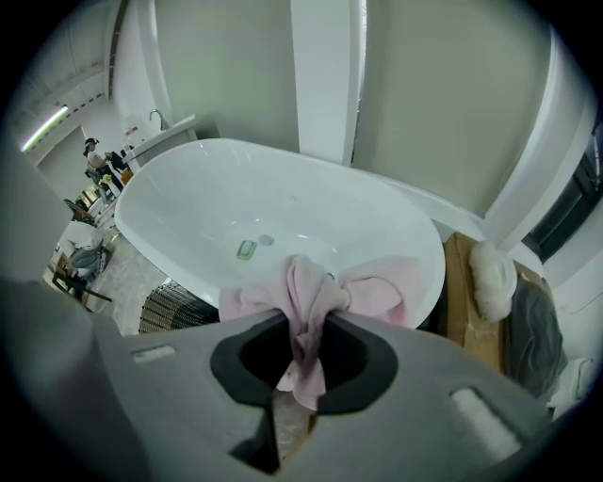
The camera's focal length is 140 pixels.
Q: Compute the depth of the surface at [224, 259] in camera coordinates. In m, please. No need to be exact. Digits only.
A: 0.79
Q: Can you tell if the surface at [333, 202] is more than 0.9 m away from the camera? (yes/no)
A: no
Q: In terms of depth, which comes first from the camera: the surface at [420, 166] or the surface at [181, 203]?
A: surface at [420, 166]
